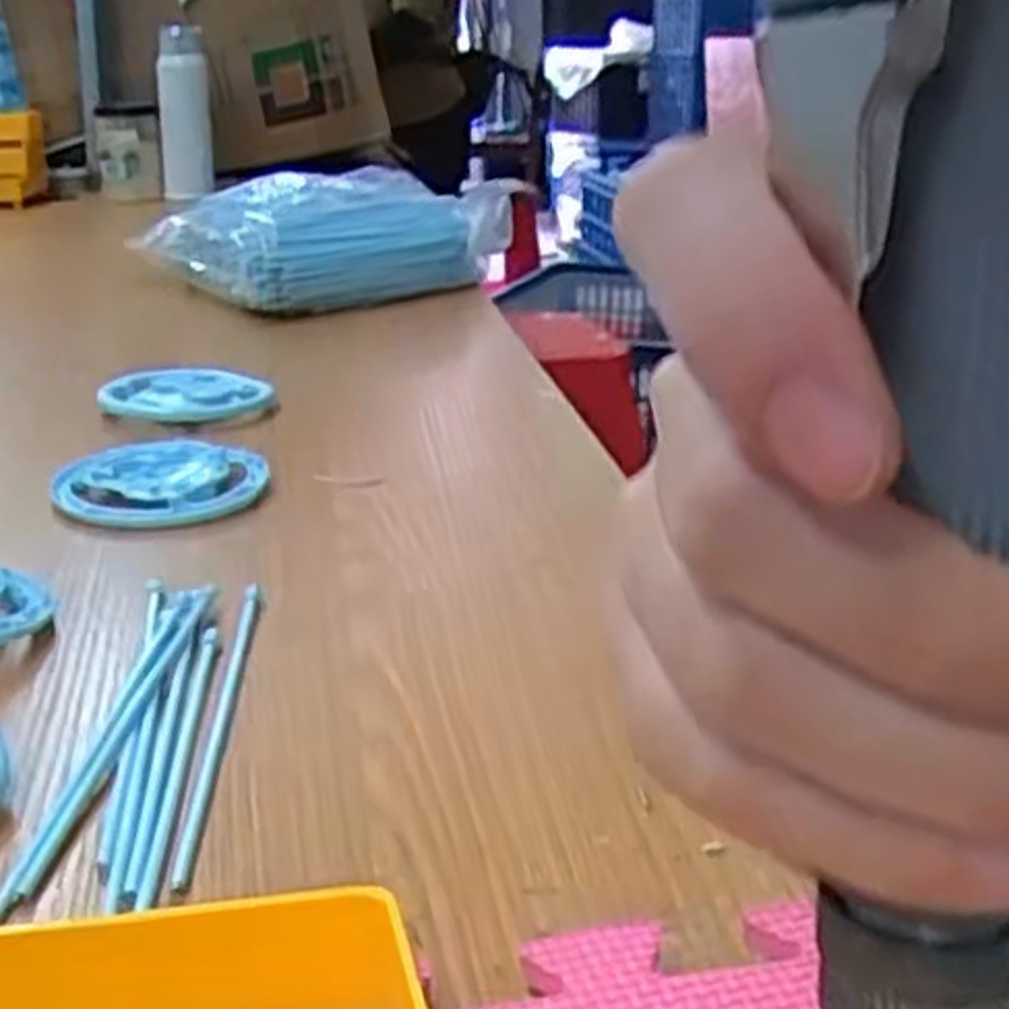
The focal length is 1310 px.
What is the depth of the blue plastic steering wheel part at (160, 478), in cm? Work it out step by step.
Edge pixels: (50, 498), (270, 471)
Actual size ≈ 10.8 cm
Size in the image = √((270 - 50)² + (498 - 471)²) = 222 px
Distance from the camera = focal length · actual size / size in the image = 1310 · 10.8 / 222 = 63.7 cm
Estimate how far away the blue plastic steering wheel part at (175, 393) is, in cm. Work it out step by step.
Edge pixels: (96, 396), (276, 396)
Actual size ≈ 10.6 cm
Size in the image = 276 - 96 = 180 px
Distance from the camera = focal length · actual size / size in the image = 1310 · 10.6 / 180 = 77.1 cm
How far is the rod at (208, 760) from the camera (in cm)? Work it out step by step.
Edge pixels: (257, 586), (175, 899)
Actual size ≈ 10.7 cm
Size in the image = √((257 - 175)² + (899 - 586)²) = 324 px
Distance from the camera = focal length · actual size / size in the image = 1310 · 10.7 / 324 = 43.3 cm
